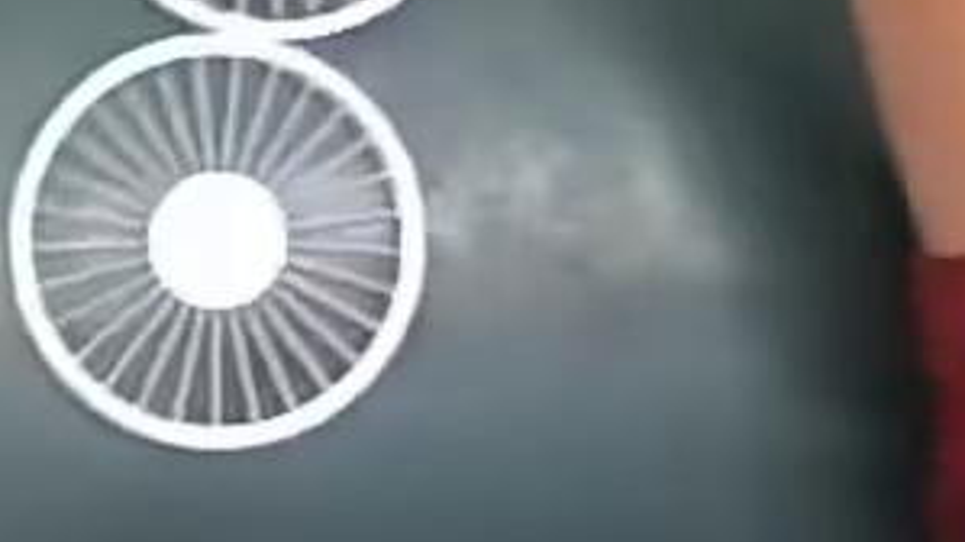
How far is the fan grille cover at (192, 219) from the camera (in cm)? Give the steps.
Opposite edges: (218, 33), (218, 455)
Physical size: about 9.3 cm
Apparent size = 455 - 33 = 422 px
Focal length: about 2230 px
Depth = focal length * physical size / apparent size = 2230 * 9.3 / 422 = 49.1 cm
